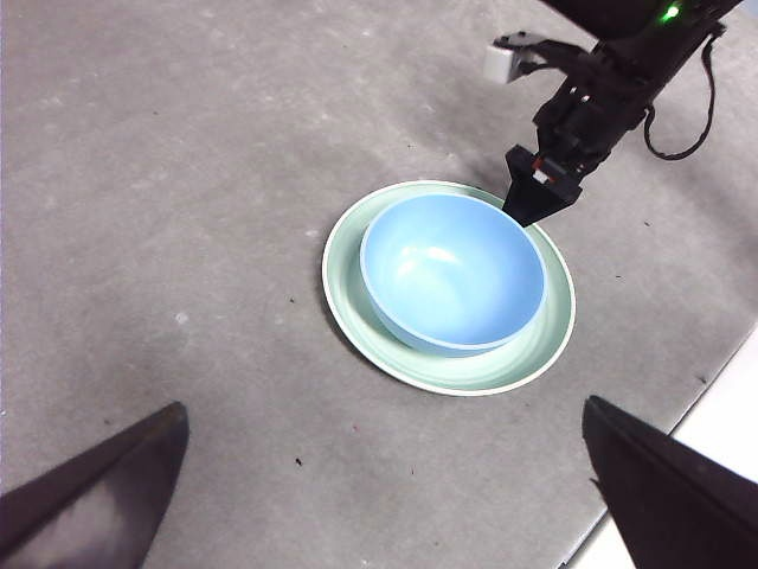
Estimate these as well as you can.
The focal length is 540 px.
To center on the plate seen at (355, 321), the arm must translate left.
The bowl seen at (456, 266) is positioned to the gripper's right.
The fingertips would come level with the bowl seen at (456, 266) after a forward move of 32.6cm.
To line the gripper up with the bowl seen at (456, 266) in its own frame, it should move 5.7cm to the right and 7.3cm down.
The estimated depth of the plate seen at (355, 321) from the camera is 40.1cm.
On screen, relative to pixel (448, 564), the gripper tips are higher.
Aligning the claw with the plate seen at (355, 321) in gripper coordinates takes 2.5cm to the left and 9.5cm down.
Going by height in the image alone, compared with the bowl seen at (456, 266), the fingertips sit lower.
